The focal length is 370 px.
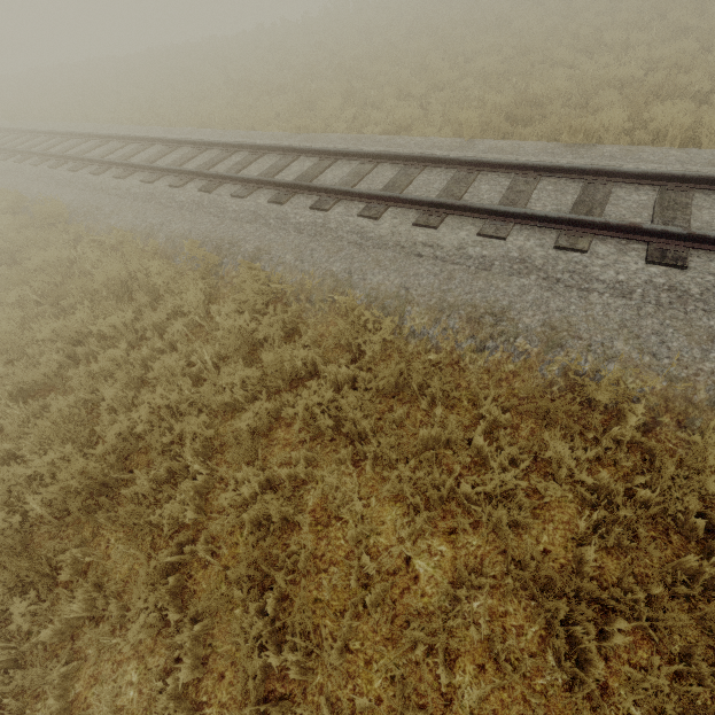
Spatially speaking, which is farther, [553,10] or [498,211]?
[553,10]

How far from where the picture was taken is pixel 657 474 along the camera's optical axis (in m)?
3.37

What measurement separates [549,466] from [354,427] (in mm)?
2154

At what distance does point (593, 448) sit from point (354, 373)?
283cm

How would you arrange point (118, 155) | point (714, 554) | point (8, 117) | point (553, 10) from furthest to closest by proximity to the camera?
point (8, 117), point (553, 10), point (118, 155), point (714, 554)

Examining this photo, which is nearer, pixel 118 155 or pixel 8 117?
pixel 118 155

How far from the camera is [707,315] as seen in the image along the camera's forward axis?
164 inches

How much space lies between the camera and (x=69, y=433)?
15.9 feet

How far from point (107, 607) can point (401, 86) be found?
13826 mm

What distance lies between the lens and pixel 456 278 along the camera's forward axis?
529 cm

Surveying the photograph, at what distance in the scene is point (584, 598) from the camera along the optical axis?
2.92 meters

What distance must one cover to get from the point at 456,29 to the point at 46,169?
681 inches

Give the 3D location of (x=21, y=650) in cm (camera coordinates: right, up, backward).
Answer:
(-320, -279, -349)

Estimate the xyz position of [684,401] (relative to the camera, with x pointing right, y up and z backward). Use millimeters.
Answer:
(3391, -454, -3787)

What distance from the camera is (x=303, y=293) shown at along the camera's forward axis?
6.06 meters

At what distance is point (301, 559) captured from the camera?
3533mm

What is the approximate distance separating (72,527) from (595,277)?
6871 millimetres

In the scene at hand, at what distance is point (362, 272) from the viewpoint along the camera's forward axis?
5.76 meters

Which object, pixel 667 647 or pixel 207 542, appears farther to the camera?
pixel 207 542

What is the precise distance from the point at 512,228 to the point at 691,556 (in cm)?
442

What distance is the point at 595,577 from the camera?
3.24 meters

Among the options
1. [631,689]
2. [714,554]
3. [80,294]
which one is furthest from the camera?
[80,294]

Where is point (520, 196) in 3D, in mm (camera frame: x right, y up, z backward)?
(2665, 2623, -6013)
